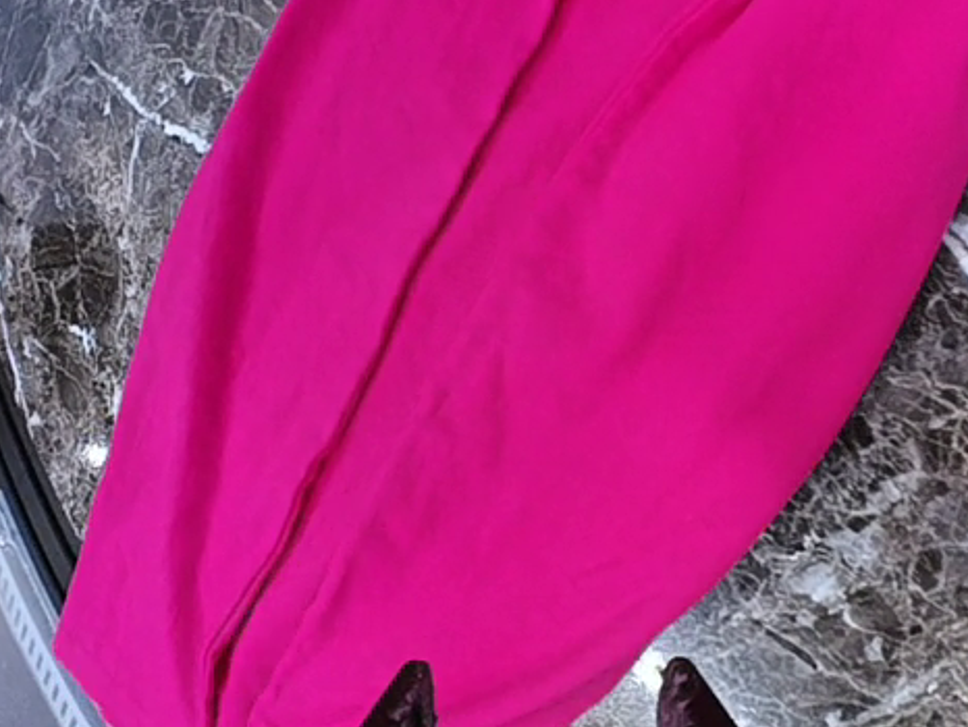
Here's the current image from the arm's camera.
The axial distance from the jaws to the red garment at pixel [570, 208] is 4.7 in.
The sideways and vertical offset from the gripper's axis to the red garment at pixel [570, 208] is 0.2 in to the right and 1.4 in up.
